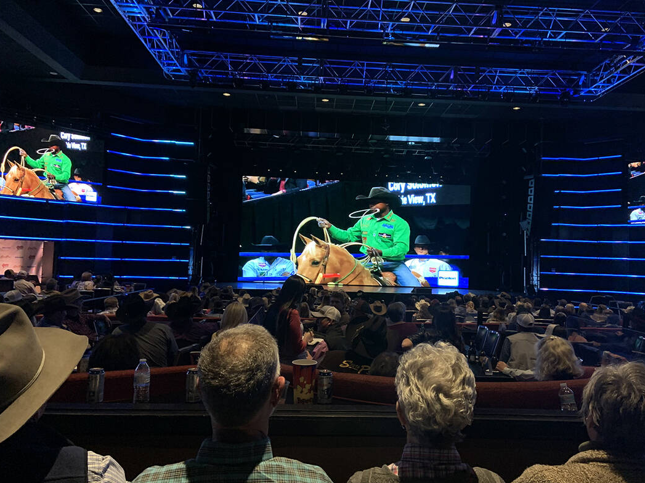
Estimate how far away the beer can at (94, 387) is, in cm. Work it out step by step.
Edge pixels: (97, 367), (94, 403)
Physical size ≈ 16.8 cm
Size in the image = √((97 - 94)² + (403 - 367)²) = 36 px
Focal length ≈ 450 px
Distance = focal length × physical size / size in the image = 450 × 16.8 / 36 = 210.0 cm
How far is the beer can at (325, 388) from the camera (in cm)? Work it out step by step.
Edge pixels: (324, 369), (324, 403)
Physical size ≈ 16.8 cm
Size in the image = 403 - 369 = 34 px
Distance = focal length × physical size / size in the image = 450 × 16.8 / 34 = 222.4 cm
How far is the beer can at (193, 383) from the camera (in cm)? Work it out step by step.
Edge pixels: (192, 367), (192, 403)
Physical size ≈ 16.9 cm
Size in the image = 403 - 367 = 36 px
Distance = focal length × physical size / size in the image = 450 × 16.9 / 36 = 211.2 cm
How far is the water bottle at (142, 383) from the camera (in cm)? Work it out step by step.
Edge pixels: (142, 358), (141, 403)
Physical size ≈ 21.8 cm
Size in the image = √((142 - 141)² + (403 - 358)²) = 45 px
Distance = focal length × physical size / size in the image = 450 × 21.8 / 45 = 218.0 cm
